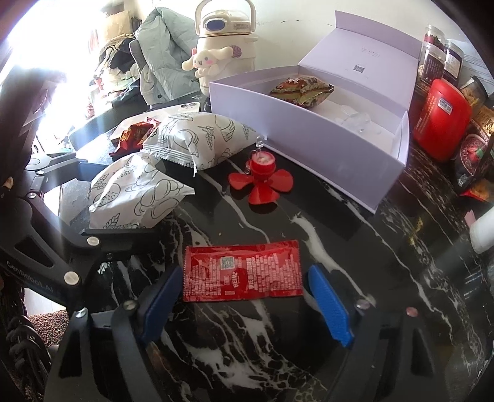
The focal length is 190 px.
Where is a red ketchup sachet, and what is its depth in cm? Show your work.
Pixel: (240, 272)
Edges: (240, 245), (243, 300)
Apparent size = √((243 − 240)² + (300 − 245)²) = 55 px
Physical size ≈ 3.6 cm
Distance = focal length × physical size / apparent size = 190 × 3.6 / 55 = 12.4 cm
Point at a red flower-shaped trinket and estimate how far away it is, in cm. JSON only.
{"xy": [262, 179], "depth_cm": 15.3}
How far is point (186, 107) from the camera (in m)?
0.254
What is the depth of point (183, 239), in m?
0.137
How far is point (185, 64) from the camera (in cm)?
22.0
